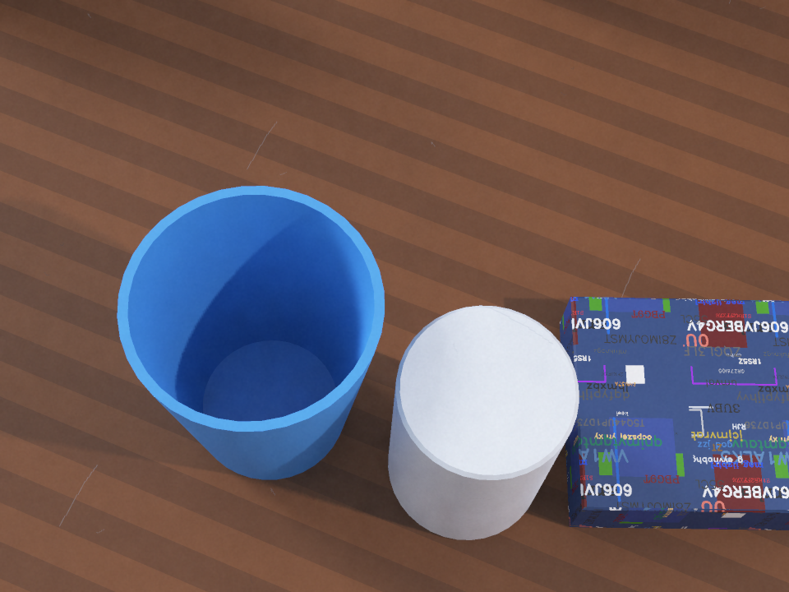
Q: Tell me how far into the scene the cylinder @ <478, 419> sits, measured from the camera.
A) 72cm
B) 36cm
A: B
Q: How much extra depth does the point at <481, 10> have over the cup @ <254, 324>?
A) 2cm
B) 8cm
C) 1cm
D) 4cm
A: B
Q: Which is farther away in this picture, the point at <500, 318> or the point at <250, 83>?
A) the point at <250, 83>
B) the point at <500, 318>
A: A
Q: Assess if the point at <645, 423> is at a larger distance from the camera than the point at <436, 425>.
A) Yes
B) No
A: A
